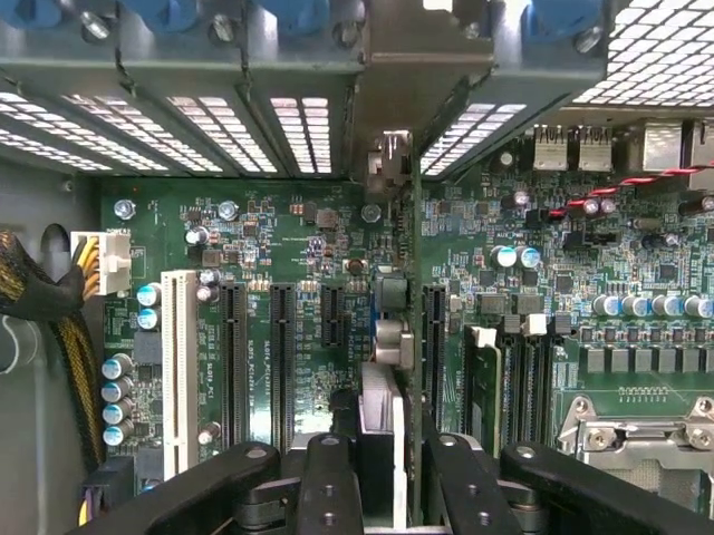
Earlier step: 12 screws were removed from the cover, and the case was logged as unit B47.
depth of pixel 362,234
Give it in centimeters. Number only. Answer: 18.2
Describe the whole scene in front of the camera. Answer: The camera looks into an open metal computer chassis with a green circuit board covered in slots, capacitors and small chips. Black gripper fingers reach in from the bottom edge and are near a card standing upright on the board. A bundle of black and yellow cables is plugged in on the left, and metal brackets with vent openings run along the top.
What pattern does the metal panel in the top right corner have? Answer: It has a grid of small openings that let light through.
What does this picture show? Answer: It shows a black gripper working inside an open computer case, over a green circuit board with expansion slots.
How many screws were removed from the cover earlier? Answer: 12 screws
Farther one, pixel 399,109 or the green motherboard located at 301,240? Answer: green motherboard located at 301,240
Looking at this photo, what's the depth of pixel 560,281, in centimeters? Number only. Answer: 18.5
